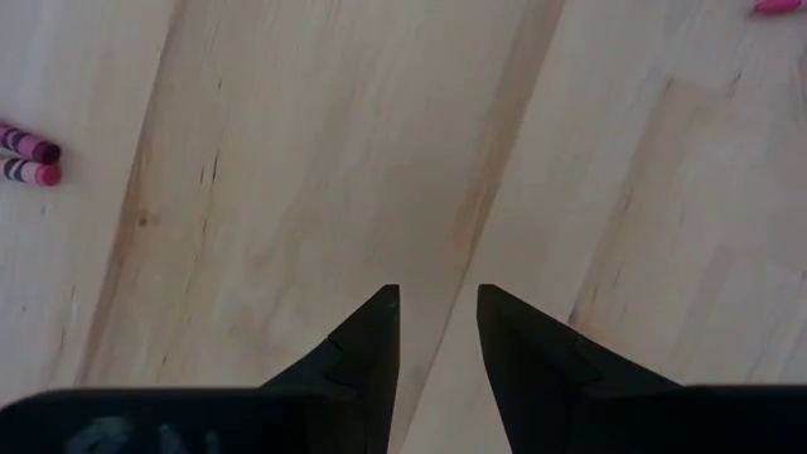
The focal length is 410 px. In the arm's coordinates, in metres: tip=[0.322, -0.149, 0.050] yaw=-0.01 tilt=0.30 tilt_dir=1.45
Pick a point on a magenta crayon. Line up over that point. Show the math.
Magenta crayon: pixel (29, 145)
Going straight down, the gripper lands at: (427, 271)
Gap right in the image ≈ -0.150 m
Gap up in the image ≈ 0.050 m
Image right, in the arm's axes = (cos(yaw), sin(yaw)) = (cos(-0.01), sin(-0.01)) = (1.000, -0.010)
Image up, in the arm's axes = (-sin(yaw), cos(yaw)) = (0.010, 1.000)
Move = gap right × image right + gap up × image up = -0.150 × (1.000, -0.010) + 0.050 × (0.010, 1.000) = (-0.149, 0.052) m
New position = tip + move = (0.322, -0.149) + (-0.149, 0.052) = (0.173, -0.097) m
Length of the move = √((-0.149)² + 0.052²) = 0.158 m
Already lined up (within 0.02 m)? 0.158 ≥ 0.02, so no
